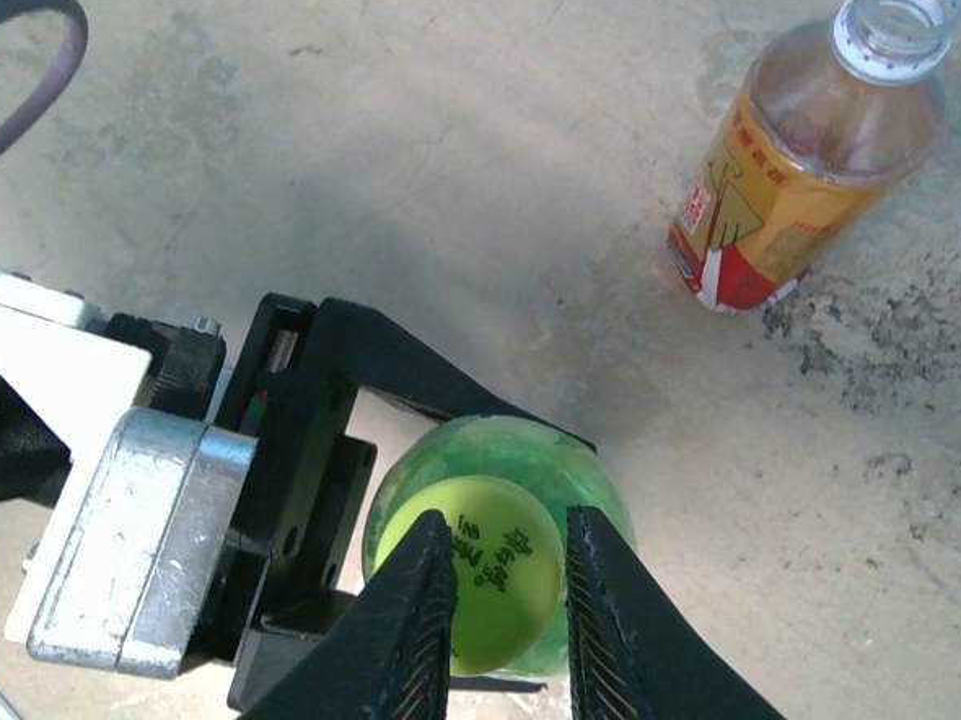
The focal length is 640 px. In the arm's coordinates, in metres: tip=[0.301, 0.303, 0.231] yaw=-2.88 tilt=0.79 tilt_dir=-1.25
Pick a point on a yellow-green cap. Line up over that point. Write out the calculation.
Yellow-green cap: pixel (507, 548)
Where the gripper would land: (512, 542)
Offset right in the picture: about -0.001 m
Offset up in the picture: about -0.001 m
Picture right, in the arm's axes = (cos(yaw), sin(yaw)) = (cos(-2.88), sin(-2.88)) = (-0.966, -0.259)
Picture up, in the arm's axes = (-sin(yaw), cos(yaw)) = (0.259, -0.966)
Move = offset right * picture right + offset up * picture up = -0.001 * (-0.966, -0.259) + (-0.001) * (0.259, -0.966) = (0.001, 0.001) m
Target = tip + move = (0.301, 0.303) + (0.001, 0.001) = (0.302, 0.304) m
Distance to move = sqrt(0.001^2 + 0.001^2) = 0.001 m
Lined up already (within 0.02 m)? 0.001 < 0.02, so yes
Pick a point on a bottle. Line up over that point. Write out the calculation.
Bottle: pixel (836, 113)
Where the gripper would land: (512, 542)
Offset right in the picture: about 0.096 m
Offset up in the picture: about 0.124 m
Picture right, in the arm's axes = (cos(yaw), sin(yaw)) = (cos(-2.88), sin(-2.88)) = (-0.966, -0.259)
Picture up, in the arm's axes = (-sin(yaw), cos(yaw)) = (0.259, -0.966)
Move = offset right * picture right + offset up * picture up = 0.096 * (-0.966, -0.259) + 0.124 * (0.259, -0.966) = (-0.061, -0.145) m
Target = tip + move = (0.301, 0.303) + (-0.061, -0.145) = (0.240, 0.158) m
Distance to move = sqrt((-0.061)^2 + (-0.145)^2) = 0.157 m
Lined up already (within 0.02 m)? 0.157 >= 0.02, so no
